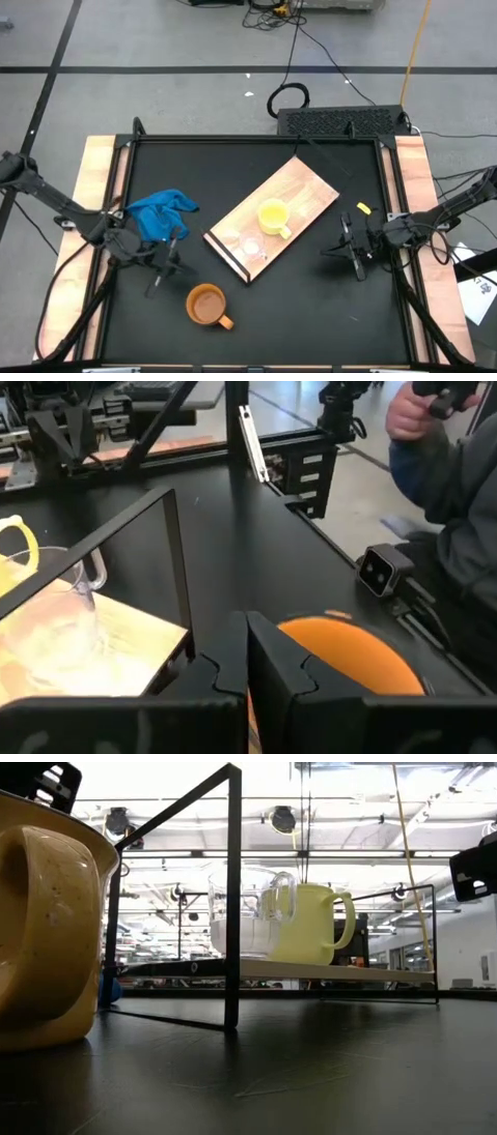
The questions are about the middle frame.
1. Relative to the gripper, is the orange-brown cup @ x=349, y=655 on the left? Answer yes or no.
no
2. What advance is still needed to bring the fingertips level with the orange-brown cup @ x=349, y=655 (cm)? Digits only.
9.4
